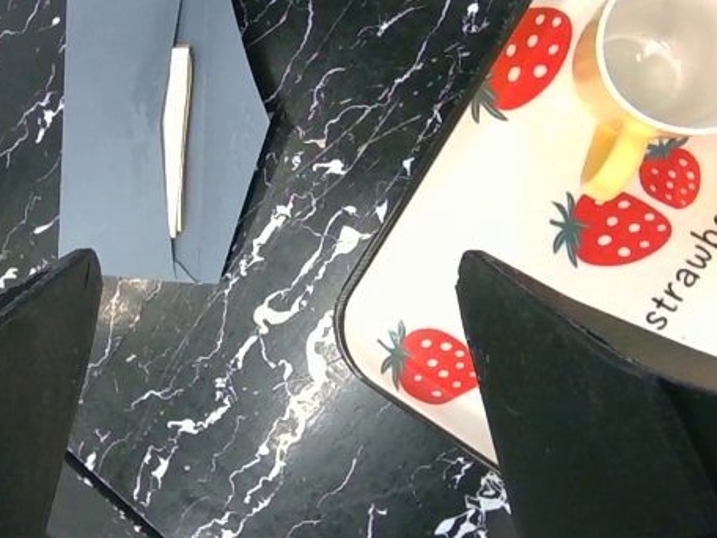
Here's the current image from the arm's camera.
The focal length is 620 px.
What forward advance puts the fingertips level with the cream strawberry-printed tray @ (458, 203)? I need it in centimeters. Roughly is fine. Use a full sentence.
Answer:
The forward distance from the fingertips along the tool axis to the cream strawberry-printed tray @ (458, 203) is 15 cm.
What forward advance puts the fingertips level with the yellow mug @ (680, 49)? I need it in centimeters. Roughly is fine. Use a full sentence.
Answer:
The forward distance from the fingertips along the tool axis to the yellow mug @ (680, 49) is 19 cm.
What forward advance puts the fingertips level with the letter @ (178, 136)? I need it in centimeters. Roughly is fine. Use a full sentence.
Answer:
The forward distance from the fingertips along the tool axis to the letter @ (178, 136) is 22 cm.
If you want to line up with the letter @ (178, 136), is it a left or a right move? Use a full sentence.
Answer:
Compared with the jaws, the letter @ (178, 136) is off to the left.
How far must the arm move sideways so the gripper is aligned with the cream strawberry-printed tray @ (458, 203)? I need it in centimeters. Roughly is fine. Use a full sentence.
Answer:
Seen from the wrist camera, the cream strawberry-printed tray @ (458, 203) is offset from the fingertips by 11 cm right.
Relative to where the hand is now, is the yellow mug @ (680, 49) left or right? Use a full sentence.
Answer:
From the hand's current position, the yellow mug @ (680, 49) is to the right.
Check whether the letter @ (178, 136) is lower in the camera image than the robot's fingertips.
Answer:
No.
